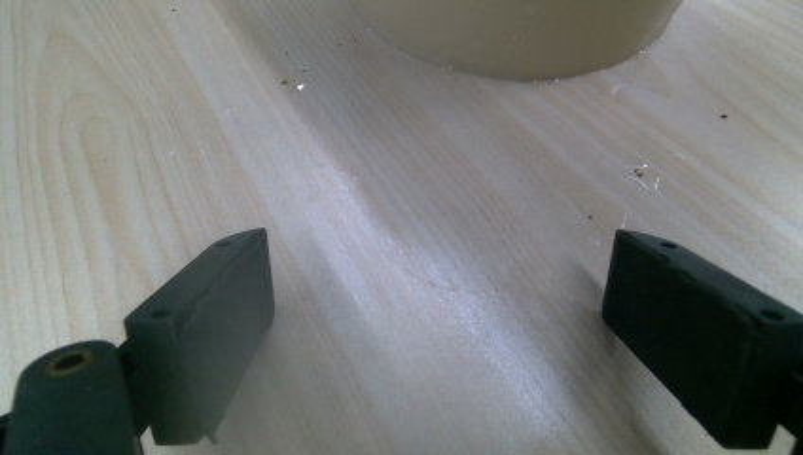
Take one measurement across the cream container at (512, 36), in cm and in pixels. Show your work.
True size: about 9.5 cm
Edge pixels: (387, 40), (654, 40)
Size in pixels = 654 - 387 = 267 px
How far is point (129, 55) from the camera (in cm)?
14.8
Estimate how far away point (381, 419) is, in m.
0.091
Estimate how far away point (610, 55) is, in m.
0.137
